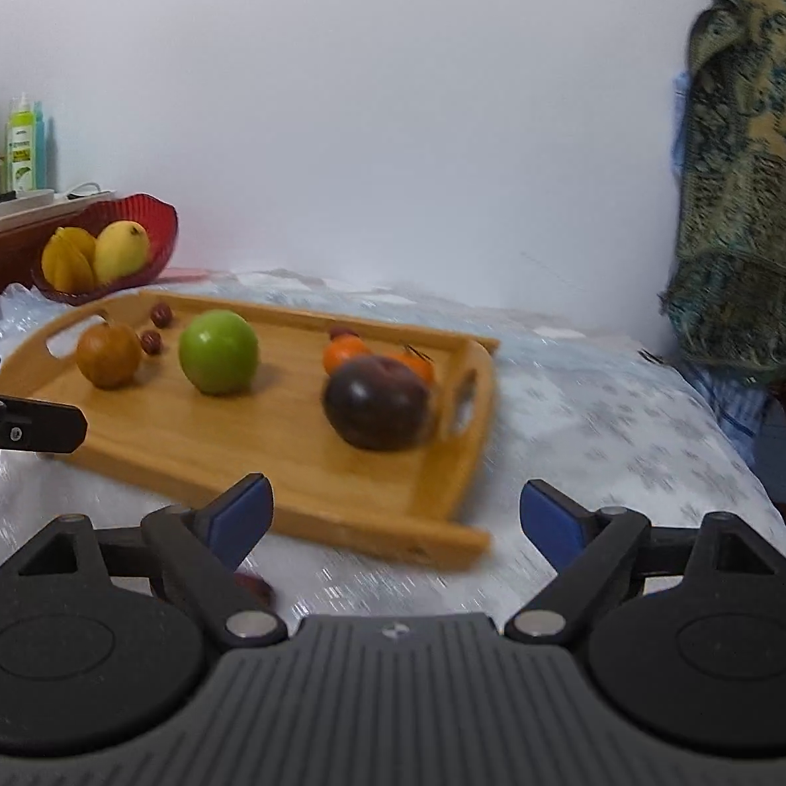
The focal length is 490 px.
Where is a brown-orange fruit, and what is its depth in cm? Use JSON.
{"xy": [108, 354], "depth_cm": 30.7}
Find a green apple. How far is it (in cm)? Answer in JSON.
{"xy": [219, 352], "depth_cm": 31.5}
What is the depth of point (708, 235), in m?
0.52
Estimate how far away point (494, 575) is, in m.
0.22
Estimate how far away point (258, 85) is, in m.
0.65
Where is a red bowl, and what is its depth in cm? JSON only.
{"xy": [159, 220], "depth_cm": 61.4}
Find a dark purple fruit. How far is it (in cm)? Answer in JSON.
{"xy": [378, 409], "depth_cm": 27.9}
